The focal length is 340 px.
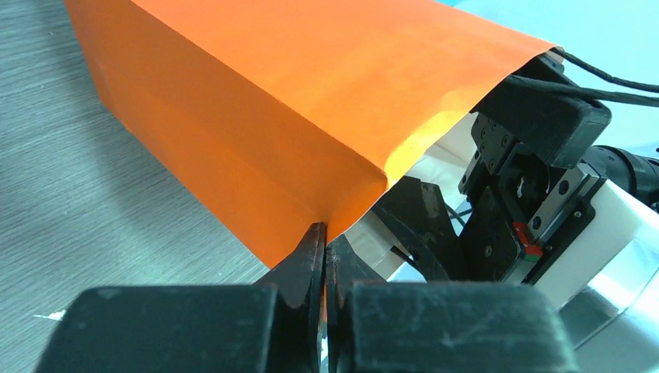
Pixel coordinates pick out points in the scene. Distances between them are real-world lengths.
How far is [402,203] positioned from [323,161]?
119mm

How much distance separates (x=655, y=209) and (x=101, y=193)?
362 mm

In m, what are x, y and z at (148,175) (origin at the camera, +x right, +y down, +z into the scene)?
(-0.162, -0.012, 0.301)

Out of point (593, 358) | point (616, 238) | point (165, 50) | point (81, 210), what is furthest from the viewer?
point (81, 210)

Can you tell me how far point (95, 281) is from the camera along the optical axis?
272 mm

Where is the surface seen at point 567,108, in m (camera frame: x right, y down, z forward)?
(0.083, -0.028, 0.115)

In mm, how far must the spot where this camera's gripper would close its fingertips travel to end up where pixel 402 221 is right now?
74

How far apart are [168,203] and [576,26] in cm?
74.0

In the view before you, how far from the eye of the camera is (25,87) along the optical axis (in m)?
0.246

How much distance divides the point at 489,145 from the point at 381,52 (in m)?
0.099

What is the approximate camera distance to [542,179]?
0.536 ft

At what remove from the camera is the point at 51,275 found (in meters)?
0.253

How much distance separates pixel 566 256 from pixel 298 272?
0.117 meters

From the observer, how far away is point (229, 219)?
0.597ft

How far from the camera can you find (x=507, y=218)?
16.6cm

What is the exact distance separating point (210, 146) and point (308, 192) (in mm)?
62

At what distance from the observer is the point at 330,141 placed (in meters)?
0.106

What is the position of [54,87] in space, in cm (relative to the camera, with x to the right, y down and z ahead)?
(-21.3, -7.9, 25.7)

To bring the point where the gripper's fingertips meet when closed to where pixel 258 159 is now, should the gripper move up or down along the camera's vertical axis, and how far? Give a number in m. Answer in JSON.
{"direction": "up", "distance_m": 0.030}

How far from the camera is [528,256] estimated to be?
0.149 metres

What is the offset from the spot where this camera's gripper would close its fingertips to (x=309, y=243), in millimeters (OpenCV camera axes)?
(-4, 0, -38)

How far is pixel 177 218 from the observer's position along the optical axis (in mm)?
316

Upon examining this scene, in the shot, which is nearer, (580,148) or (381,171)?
(381,171)

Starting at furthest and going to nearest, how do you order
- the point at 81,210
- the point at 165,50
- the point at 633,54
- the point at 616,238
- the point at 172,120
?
the point at 633,54 → the point at 81,210 → the point at 172,120 → the point at 165,50 → the point at 616,238

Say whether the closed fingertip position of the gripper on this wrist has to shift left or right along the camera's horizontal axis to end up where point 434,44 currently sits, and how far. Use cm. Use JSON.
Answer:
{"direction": "right", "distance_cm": 4.3}

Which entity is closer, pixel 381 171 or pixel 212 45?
pixel 381 171
